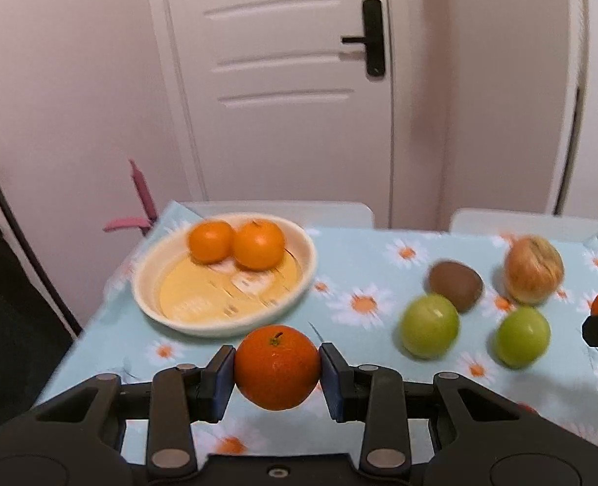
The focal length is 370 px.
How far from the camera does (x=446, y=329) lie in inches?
10.85

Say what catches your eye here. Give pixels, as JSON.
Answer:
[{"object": "bowl", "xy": [225, 318]}]

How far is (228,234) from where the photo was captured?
0.420m

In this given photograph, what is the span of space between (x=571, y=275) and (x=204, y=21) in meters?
1.291

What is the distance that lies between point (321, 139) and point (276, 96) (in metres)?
0.225

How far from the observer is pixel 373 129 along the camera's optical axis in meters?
1.242

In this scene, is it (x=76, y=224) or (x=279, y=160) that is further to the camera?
(x=279, y=160)

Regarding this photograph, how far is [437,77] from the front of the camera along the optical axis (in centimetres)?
108.7

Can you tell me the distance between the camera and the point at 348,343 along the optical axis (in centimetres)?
32.3

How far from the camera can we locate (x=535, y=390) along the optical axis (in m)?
0.251

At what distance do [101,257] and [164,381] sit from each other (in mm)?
1021

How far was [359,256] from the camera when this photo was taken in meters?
0.431

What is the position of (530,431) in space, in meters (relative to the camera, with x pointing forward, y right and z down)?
(0.060, 0.051, 0.040)

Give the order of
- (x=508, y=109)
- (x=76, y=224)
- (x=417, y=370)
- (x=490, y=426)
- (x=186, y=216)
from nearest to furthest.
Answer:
(x=490, y=426) → (x=417, y=370) → (x=186, y=216) → (x=508, y=109) → (x=76, y=224)

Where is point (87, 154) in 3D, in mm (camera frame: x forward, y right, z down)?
(875, -581, -258)

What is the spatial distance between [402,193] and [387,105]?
345mm

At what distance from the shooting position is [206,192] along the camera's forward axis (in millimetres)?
1498

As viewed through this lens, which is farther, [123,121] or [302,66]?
[302,66]
